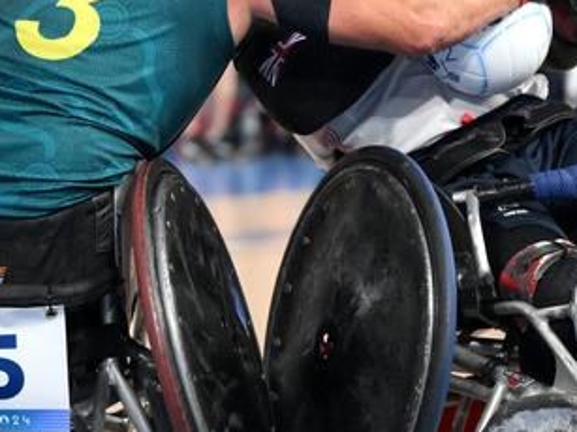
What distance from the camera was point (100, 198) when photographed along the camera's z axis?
4.27 m

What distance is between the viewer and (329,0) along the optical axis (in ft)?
14.0

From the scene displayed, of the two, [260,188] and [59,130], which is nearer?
[59,130]

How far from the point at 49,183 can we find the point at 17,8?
14.0 inches

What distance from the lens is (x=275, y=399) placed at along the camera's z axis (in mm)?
4480

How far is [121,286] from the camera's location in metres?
4.29

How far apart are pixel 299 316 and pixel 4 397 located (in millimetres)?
620

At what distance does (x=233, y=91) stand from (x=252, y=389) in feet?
42.8

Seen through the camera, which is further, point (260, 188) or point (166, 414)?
point (260, 188)

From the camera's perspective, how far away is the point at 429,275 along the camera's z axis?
13.5ft

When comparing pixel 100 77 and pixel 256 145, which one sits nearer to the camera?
pixel 100 77

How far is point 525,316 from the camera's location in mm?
4350

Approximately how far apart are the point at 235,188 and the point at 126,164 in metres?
9.96

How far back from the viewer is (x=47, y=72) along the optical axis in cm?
434

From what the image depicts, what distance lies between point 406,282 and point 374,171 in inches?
10.2

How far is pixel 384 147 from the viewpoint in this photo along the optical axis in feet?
14.3

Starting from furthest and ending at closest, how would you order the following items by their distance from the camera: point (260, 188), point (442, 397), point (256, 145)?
point (256, 145), point (260, 188), point (442, 397)

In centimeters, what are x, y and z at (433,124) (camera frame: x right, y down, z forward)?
(29, -18, 472)

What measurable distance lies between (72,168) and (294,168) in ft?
40.4

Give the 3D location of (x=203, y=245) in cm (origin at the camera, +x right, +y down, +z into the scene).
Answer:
(-15, 5, 432)

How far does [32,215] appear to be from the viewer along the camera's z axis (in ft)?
14.1

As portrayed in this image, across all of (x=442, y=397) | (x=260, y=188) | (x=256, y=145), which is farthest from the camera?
(x=256, y=145)

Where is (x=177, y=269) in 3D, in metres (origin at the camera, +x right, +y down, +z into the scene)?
(-0.19, 0.09, 4.14)
